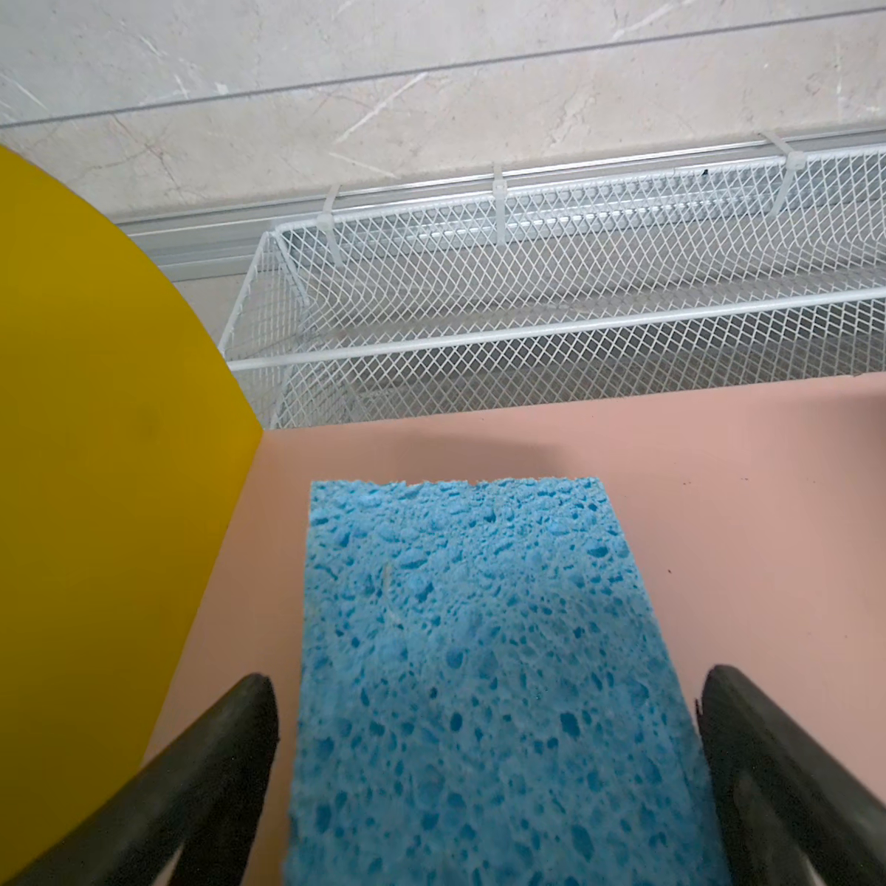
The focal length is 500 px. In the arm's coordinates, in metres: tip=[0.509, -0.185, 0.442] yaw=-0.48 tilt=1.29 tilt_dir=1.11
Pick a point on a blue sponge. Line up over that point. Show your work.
Blue sponge: at (498, 579)
Where the gripper would land: (490, 704)
Error right in the image ≈ 0.002 m
Error up in the image ≈ 0.019 m
Image right, in the arm's axes = (cos(yaw), sin(yaw)) = (cos(-0.48), sin(-0.48)) = (0.887, -0.462)
Image up, in the arm's axes = (-sin(yaw), cos(yaw)) = (0.462, 0.887)
Move = error right × image right + error up × image up = 0.002 × (0.887, -0.462) + 0.019 × (0.462, 0.887) = (0.011, 0.016) m
New position = tip + move = (0.509, -0.185) + (0.011, 0.016) = (0.520, -0.169) m
Distance to move = √(0.011² + 0.016²) = 0.019 m
Lined up already (within 0.02 m)? 0.019 < 0.02, so yes
